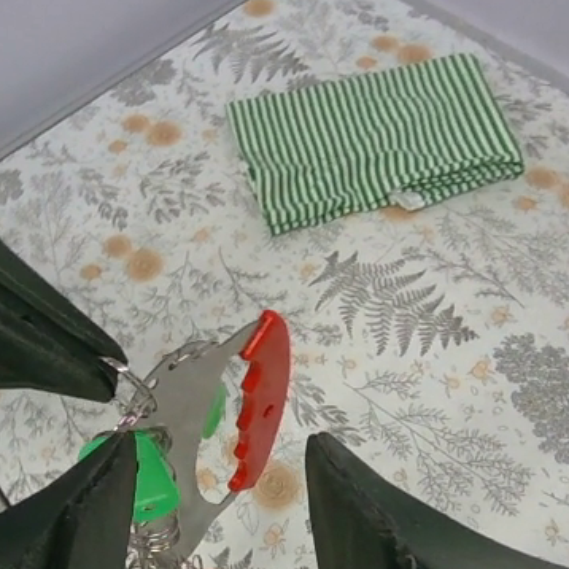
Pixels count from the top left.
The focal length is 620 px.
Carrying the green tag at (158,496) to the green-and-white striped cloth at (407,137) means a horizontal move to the right in the frame.
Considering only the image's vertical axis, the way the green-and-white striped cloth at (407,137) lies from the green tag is up.
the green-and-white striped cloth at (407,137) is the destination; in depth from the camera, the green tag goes farther
